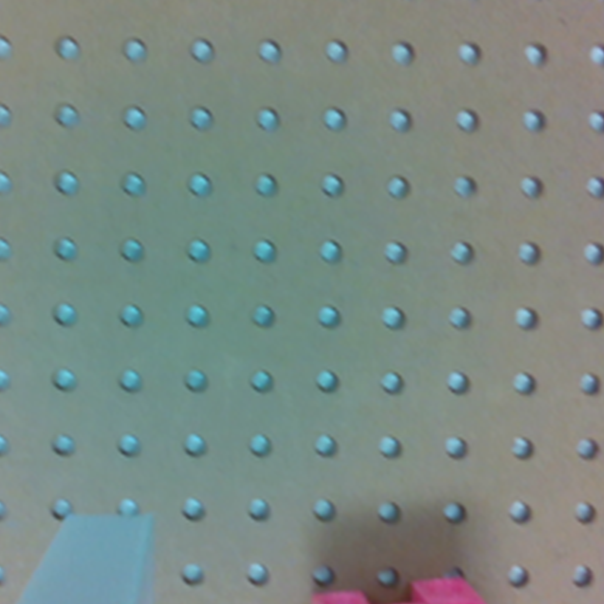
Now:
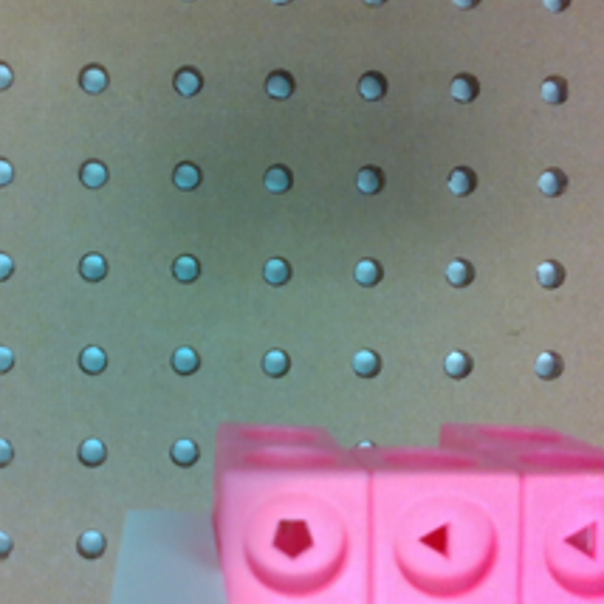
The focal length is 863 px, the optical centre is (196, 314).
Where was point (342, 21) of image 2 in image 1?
[438, 339]
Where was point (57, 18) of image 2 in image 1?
[238, 342]
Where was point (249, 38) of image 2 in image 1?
[372, 352]
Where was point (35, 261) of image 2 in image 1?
[221, 508]
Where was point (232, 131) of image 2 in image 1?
[360, 417]
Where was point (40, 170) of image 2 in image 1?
[225, 446]
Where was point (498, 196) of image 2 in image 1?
[551, 460]
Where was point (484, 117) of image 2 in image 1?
[540, 405]
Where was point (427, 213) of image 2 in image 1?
[500, 473]
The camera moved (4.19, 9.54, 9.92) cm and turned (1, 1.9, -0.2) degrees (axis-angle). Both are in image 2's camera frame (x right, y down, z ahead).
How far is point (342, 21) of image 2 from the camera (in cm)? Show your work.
In image 1: (438, 339)
Lens distortion: small
Without the rotation = (438, 339) rotated by (-1, -1.9, 0.2) degrees = (407, 355)
Shift in y = 355 - 21 = 334 px
Pixels from centre = 355 - 314 = 41 px
Depth = (focal length · move down - pixels from centre · move ahead) / shift = (863 · 9.54 - 41 · 9.92) / 334 = (8233.02 - 406.72) / 334 = 7826.3 / 334 = 23.4 cm
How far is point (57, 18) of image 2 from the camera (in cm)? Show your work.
In image 1: (238, 342)
Lens distortion: small
Without the rotation = (238, 342) rotated by (-1, -1.9, 0.2) degrees = (209, 357)
Shift in y = 357 - 18 = 339 px
Pixels from centre = 357 - 314 = 43 px
Depth = (focal length · move down - pixels from centre · move ahead) / shift = (863 · 9.54 - 43 · 9.92) / 339 = (8233.02 - 426.56) / 339 = 7806.46 / 339 = 23.0 cm
